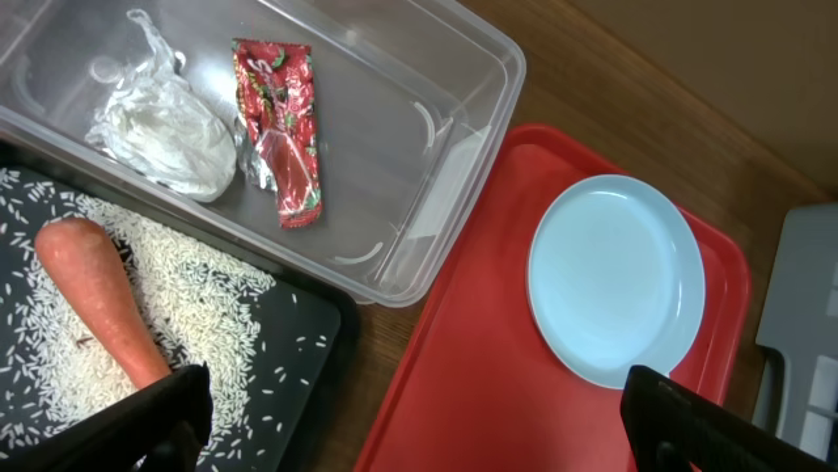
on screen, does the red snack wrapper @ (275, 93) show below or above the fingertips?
above
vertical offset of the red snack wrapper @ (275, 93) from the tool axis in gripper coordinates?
up 30 mm
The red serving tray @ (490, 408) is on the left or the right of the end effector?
right
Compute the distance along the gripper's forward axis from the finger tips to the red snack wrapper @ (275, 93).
254 mm
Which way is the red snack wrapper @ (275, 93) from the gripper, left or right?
left
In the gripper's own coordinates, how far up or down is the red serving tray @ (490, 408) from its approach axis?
down 203 mm
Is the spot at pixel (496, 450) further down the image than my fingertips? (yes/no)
yes
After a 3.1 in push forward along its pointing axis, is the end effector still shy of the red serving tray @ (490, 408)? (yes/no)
yes
